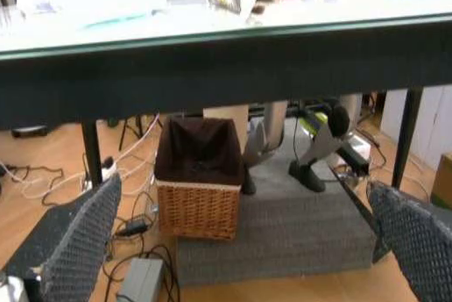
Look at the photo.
Prompt: Estimate, in the real 3D scene, the distance from the grey platform located at (x=296, y=231) to the wicker basket located at (x=202, y=211).
Options: 584 mm | 1395 mm | 378 mm | 902 mm
Response: 378 mm

Prompt: I'd like the real length of the wicker basket located at (x=202, y=211), please.
Options: 150 mm | 287 mm
Response: 287 mm

Prompt: How far into the scene is the wicker basket located at (x=202, y=211), counting from the camera?
Options: 2132 mm | 1031 mm | 4411 mm
Response: 1031 mm

Prompt: please estimate depth for the grey platform
Options: 1105 mm | 1862 mm | 656 mm | 389 mm
Response: 1105 mm

